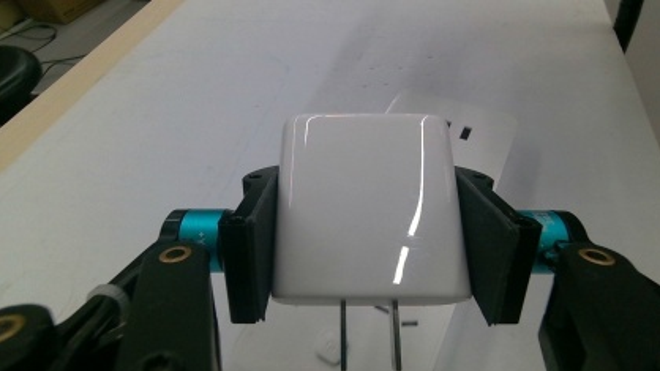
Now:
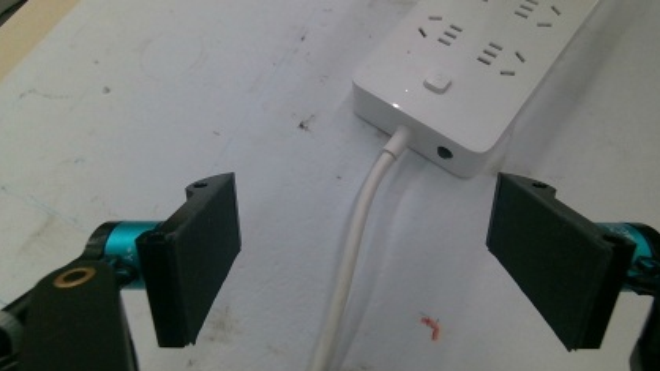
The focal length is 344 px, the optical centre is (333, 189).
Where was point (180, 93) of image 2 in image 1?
out of view
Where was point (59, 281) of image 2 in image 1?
on the gripper
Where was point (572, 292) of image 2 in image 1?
on the gripper
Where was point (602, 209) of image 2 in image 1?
out of view
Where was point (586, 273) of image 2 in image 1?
on the gripper
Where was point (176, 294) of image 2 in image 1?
on the gripper
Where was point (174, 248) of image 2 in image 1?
on the gripper
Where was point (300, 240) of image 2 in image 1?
out of view
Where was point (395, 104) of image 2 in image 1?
out of view
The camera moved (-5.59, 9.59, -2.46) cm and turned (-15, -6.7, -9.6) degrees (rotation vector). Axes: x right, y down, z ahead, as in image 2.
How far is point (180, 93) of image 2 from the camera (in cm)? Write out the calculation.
Same point in image 1: out of view, so can't triangulate
Depth ≈ 24.2 cm
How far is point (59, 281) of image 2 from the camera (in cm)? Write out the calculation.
Same point in image 1: it moves with the camera, so can't triangulate
Depth ≈ 6.5 cm
